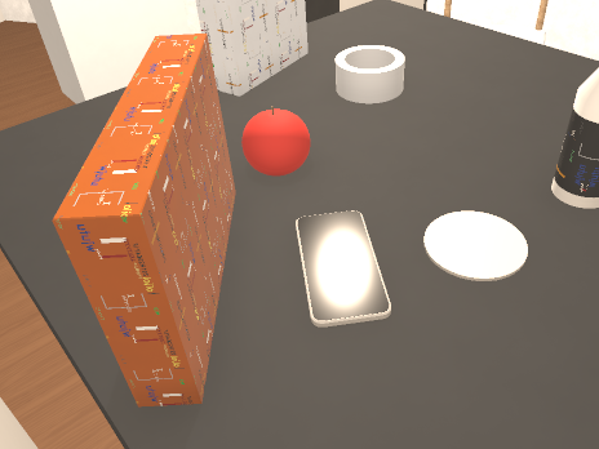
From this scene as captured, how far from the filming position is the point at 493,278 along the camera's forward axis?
0.517m

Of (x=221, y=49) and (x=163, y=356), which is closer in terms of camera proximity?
(x=163, y=356)

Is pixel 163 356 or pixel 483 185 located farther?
pixel 483 185

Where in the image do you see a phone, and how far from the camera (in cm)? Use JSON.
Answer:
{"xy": [341, 270], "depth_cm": 53.4}

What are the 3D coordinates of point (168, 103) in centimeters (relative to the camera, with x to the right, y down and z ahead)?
(-10.0, -9.3, 42.3)

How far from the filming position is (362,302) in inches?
19.69

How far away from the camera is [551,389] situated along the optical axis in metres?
0.427

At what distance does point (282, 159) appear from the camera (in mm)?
636

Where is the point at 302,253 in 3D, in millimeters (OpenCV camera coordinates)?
(3, 30, 557)

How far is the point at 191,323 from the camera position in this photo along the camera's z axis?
1.382ft

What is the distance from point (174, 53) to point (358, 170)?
0.272m

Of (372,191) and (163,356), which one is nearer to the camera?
(163,356)

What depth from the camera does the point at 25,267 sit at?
583mm

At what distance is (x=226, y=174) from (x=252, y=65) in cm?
31.7

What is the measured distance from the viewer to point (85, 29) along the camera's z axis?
2.633 meters

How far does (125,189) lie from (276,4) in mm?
612

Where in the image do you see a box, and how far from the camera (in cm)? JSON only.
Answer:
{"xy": [156, 222], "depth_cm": 34.8}

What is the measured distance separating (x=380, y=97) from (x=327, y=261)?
13.99 inches

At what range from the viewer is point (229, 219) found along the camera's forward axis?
0.604m
